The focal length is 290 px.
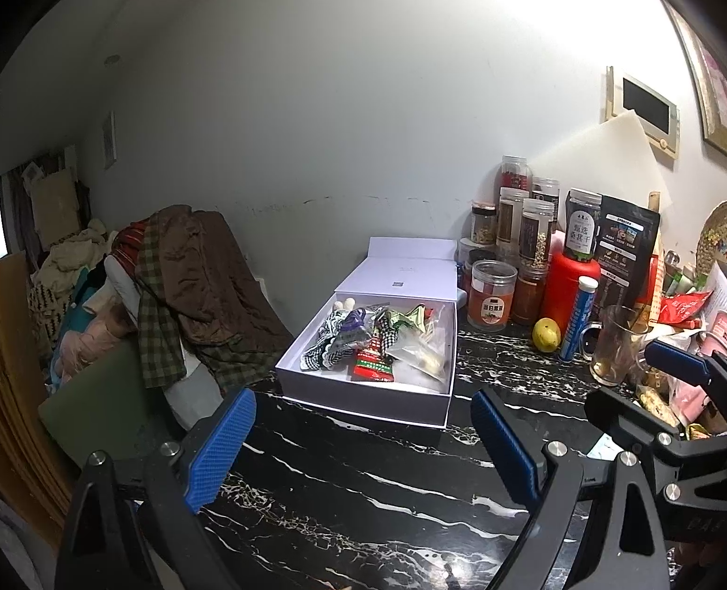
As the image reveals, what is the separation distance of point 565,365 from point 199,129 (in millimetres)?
1287

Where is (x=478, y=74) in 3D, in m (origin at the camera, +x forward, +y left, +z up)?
(0.469, -0.259, 0.502)

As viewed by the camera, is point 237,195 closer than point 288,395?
No

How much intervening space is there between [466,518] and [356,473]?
0.420ft

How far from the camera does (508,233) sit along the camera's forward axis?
1.617ft

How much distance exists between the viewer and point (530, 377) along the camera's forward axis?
1.222ft

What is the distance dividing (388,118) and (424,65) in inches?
6.71

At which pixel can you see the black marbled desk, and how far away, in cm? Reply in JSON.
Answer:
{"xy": [362, 497], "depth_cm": 23.9}

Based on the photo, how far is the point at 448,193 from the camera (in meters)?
0.634

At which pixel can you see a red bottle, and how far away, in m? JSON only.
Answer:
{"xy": [573, 291], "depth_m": 0.381}

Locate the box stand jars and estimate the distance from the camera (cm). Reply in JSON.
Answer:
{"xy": [493, 300], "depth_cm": 46.0}

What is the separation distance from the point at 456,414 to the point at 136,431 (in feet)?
3.438

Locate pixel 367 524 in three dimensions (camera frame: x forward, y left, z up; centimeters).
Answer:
(21.1, -0.4, -21.9)

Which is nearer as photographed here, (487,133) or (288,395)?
(288,395)

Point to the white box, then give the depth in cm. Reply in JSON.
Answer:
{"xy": [367, 394], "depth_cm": 32.1}

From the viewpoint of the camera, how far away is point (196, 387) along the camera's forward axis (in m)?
0.691

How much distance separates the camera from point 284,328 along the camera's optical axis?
3.183 feet

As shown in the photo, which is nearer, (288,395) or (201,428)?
(201,428)

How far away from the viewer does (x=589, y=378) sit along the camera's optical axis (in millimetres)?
345

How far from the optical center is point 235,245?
2.949 feet

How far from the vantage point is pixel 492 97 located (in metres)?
0.484

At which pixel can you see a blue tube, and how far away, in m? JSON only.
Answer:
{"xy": [577, 319], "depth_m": 0.352}

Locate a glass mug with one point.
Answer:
(615,347)
